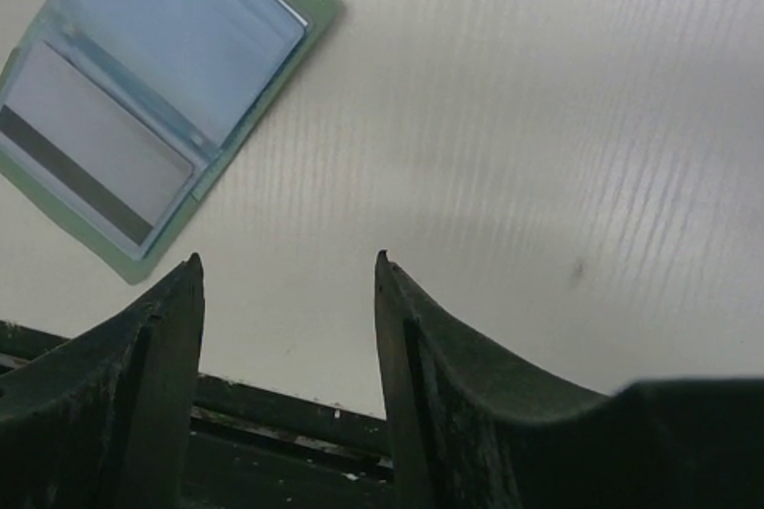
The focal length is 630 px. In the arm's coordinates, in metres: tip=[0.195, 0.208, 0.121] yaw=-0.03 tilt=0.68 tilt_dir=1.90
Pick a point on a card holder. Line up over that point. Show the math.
Card holder: at (175, 23)
Spot straight below the gripper: (372, 179)
Offset right in the picture: about -0.081 m
Offset up in the picture: about 0.062 m
Picture right, in the arm's axes = (cos(yaw), sin(yaw)) = (cos(-0.03), sin(-0.03)) = (1.000, -0.030)
Picture up, in the arm's axes = (-sin(yaw), cos(yaw)) = (0.030, 1.000)
Move = offset right * picture right + offset up * picture up = -0.081 * (1.000, -0.030) + 0.062 * (0.030, 1.000) = (-0.079, 0.064) m
Goal = tip + move = (0.195, 0.208) + (-0.079, 0.064) = (0.116, 0.272) m
Distance to move = sqrt((-0.079)^2 + 0.064^2) = 0.102 m
Lined up before moving (within 0.02 m)? 0.102 >= 0.02, so no
